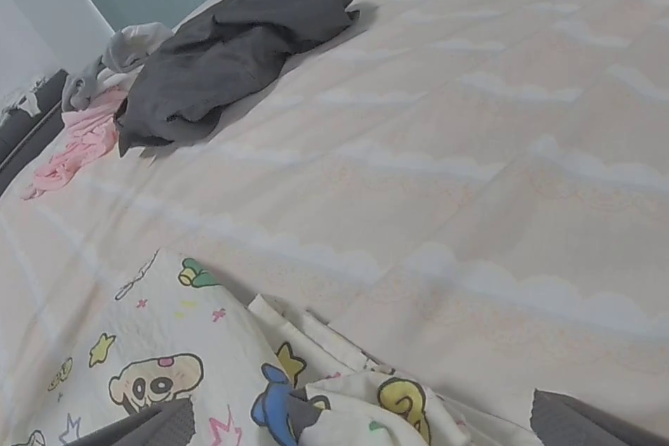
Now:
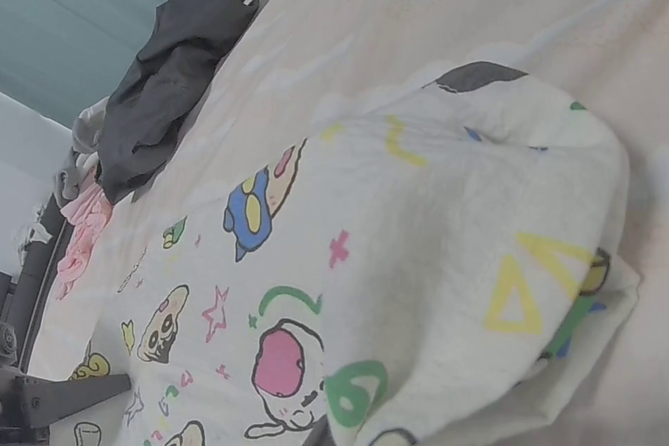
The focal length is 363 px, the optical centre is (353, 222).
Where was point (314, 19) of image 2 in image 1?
[430, 99]
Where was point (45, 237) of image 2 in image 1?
[33, 110]
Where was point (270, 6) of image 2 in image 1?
[373, 33]
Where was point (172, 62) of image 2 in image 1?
[247, 40]
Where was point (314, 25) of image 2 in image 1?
[427, 108]
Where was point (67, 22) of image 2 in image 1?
out of view
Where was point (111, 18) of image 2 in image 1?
out of view
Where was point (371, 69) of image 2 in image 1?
[489, 231]
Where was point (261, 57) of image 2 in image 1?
[349, 96]
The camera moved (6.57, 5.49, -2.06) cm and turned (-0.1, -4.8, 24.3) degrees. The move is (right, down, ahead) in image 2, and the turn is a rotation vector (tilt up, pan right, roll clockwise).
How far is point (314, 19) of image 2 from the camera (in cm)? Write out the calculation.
Same point in image 1: (430, 99)
Lens distortion: too large to triangulate
Depth by eye: about 27.0 cm
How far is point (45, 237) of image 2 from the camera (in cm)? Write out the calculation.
Same point in image 1: (33, 110)
Lens distortion: too large to triangulate
Depth by eye: about 192.2 cm
